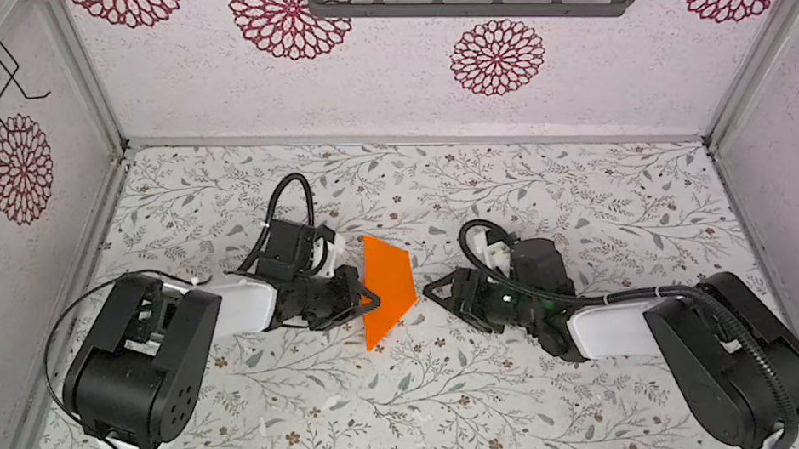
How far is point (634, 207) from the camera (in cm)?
114.2
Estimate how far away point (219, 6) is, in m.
1.057
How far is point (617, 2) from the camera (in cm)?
95.5
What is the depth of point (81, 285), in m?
1.062
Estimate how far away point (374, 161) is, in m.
1.213
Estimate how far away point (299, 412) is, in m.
0.899
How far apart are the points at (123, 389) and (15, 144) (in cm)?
61.9
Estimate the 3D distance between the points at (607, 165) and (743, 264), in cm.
28.9
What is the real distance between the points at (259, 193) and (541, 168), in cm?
53.2
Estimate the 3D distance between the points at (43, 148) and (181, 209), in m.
0.240
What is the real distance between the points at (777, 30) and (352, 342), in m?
0.872
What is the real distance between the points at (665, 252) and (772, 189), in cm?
23.5
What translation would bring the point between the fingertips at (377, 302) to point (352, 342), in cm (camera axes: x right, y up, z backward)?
-3.8, -6.2, -0.1
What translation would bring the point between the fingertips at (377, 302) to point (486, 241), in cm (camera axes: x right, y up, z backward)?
16.2, 9.7, 3.6
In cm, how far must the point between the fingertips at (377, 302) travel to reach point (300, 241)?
20.1
